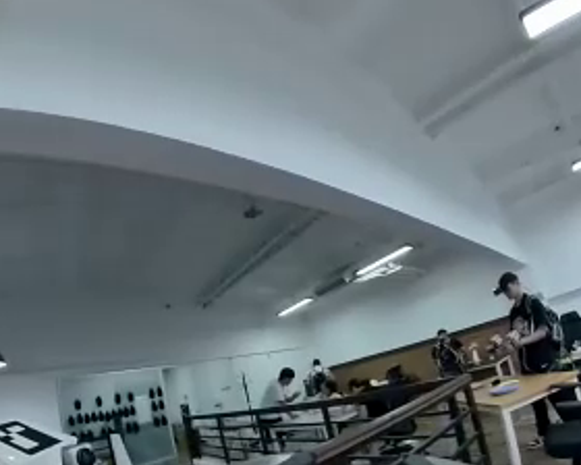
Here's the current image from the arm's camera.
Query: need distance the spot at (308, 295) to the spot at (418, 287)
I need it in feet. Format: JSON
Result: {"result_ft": 8.0}
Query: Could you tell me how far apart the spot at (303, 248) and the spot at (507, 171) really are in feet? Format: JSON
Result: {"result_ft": 11.4}
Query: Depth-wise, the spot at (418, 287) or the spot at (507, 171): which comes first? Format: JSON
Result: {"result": "spot at (507, 171)"}
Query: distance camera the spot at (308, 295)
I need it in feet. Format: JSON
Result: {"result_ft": 22.6}
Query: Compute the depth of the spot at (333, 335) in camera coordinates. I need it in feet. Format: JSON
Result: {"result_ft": 23.2}
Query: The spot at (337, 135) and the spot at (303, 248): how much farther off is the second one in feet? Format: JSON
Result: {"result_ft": 11.7}
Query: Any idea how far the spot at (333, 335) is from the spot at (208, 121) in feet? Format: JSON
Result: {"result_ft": 21.4}
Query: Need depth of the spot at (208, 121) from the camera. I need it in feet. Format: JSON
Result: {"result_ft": 4.4}
